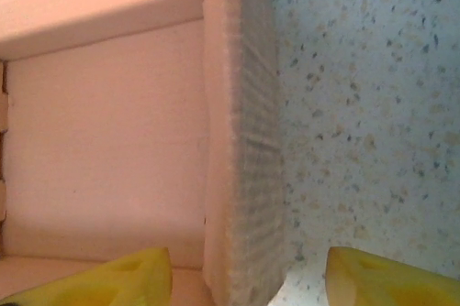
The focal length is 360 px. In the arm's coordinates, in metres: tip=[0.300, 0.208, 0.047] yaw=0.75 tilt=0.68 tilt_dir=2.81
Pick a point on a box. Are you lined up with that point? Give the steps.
Box: at (95, 138)
Where the gripper would land if lowered straight down: (248, 266)
Error right in the picture ~ -0.085 m
Error up in the picture ~ 0.041 m
Picture right, in the arm's axes = (cos(yaw), sin(yaw)) = (cos(0.75), sin(0.75)) = (0.732, 0.682)
Picture up, in the arm's axes = (-sin(yaw), cos(yaw)) = (-0.682, 0.732)
Move = error right * picture right + error up * picture up = -0.085 * (0.732, 0.682) + 0.041 * (-0.682, 0.732) = (-0.090, -0.028) m
Target = tip + move = (0.300, 0.208) + (-0.090, -0.028) = (0.210, 0.180) m
Length of the move = sqrt((-0.090)**2 + (-0.028)**2) = 0.094 m
Lined up (within 0.02 m)? 0.094 >= 0.02, so no
